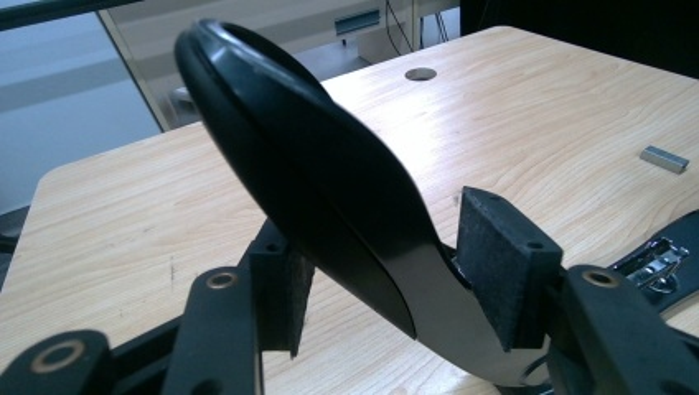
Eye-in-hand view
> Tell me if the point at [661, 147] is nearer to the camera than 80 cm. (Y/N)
Y
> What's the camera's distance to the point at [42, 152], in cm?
122.3 cm
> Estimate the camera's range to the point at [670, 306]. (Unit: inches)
9.1 in
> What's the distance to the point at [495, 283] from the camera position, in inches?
3.2 in
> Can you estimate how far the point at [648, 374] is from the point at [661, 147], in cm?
43.4 cm
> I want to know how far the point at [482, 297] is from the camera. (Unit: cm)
9.0 cm
